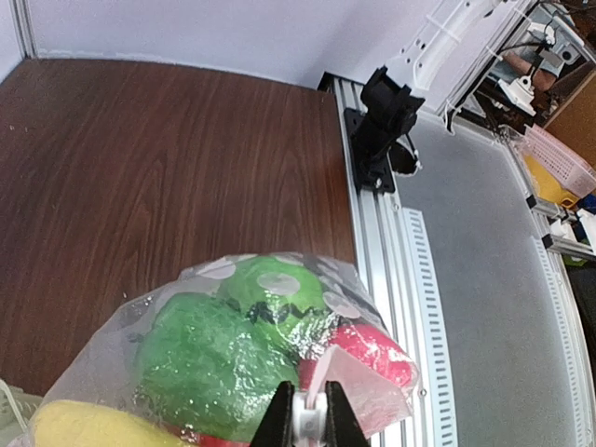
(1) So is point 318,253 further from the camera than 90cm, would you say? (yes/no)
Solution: no
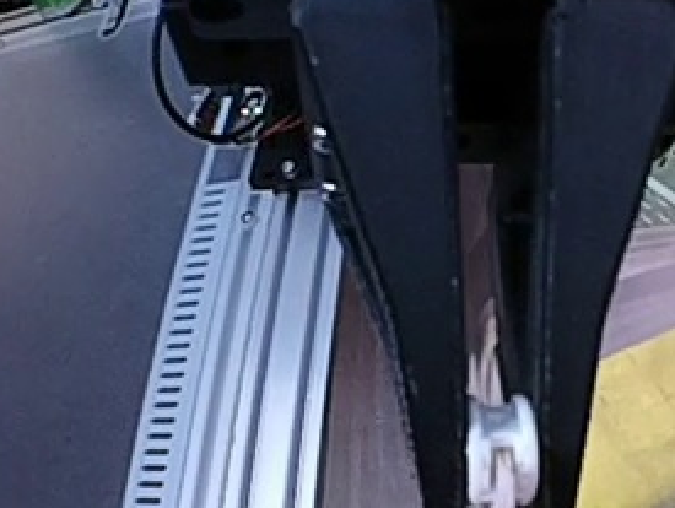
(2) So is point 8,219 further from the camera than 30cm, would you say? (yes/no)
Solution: yes
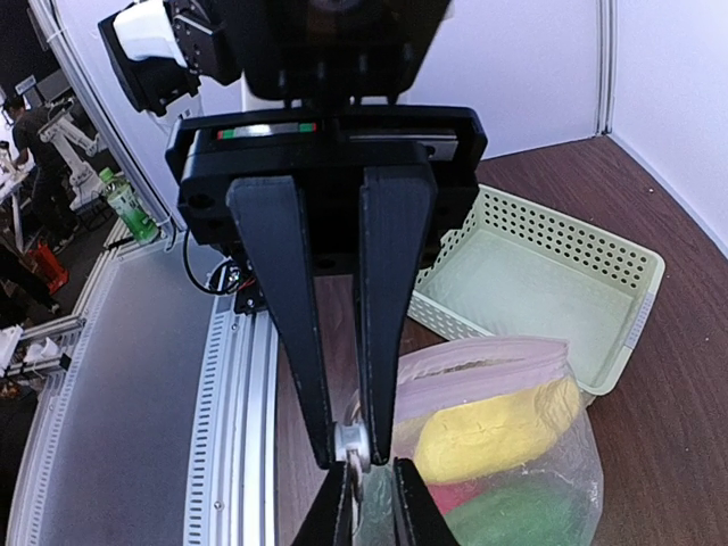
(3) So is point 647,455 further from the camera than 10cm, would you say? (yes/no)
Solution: yes
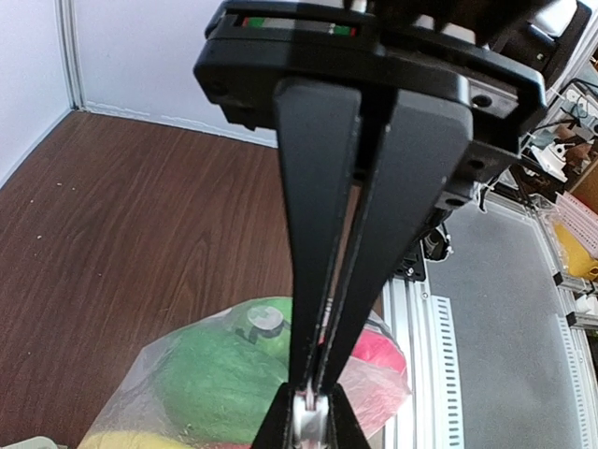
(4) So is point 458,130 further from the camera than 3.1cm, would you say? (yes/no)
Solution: yes
